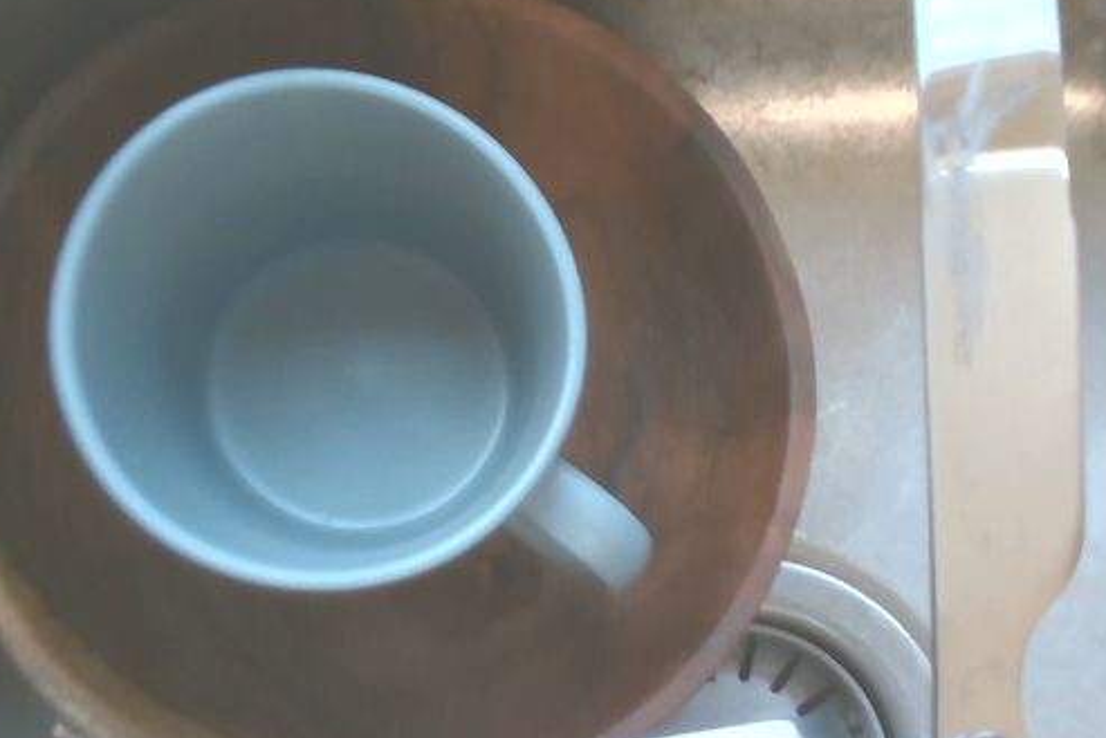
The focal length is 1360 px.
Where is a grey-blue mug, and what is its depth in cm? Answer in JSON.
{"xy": [326, 335], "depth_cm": 29.4}
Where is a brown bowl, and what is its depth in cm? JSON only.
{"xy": [685, 537], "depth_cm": 31.2}
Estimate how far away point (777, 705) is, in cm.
34.3
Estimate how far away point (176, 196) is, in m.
0.250
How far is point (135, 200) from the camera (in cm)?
24.1
